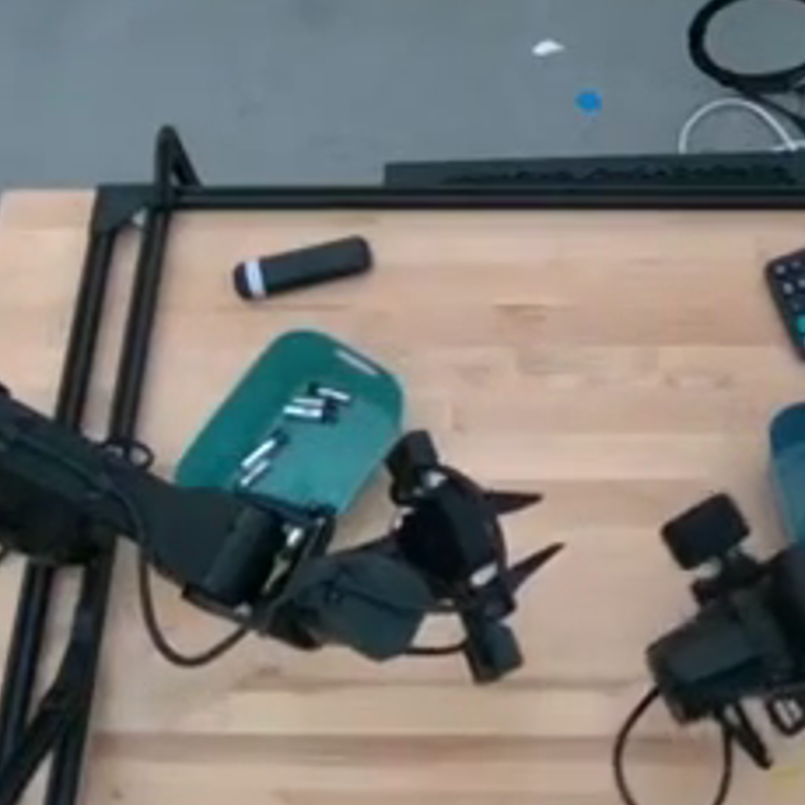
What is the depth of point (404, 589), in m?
0.67
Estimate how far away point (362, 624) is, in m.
0.65
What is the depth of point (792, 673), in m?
0.70
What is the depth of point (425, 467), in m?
0.78
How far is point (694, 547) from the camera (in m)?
0.83
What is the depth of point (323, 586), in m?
0.65
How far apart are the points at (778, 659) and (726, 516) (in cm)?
16.2
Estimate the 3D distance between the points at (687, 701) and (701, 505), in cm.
17.6
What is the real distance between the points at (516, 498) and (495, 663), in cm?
12.6
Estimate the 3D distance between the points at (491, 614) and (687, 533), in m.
0.17
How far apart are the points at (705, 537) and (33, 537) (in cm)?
52.7
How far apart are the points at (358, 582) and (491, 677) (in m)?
0.14
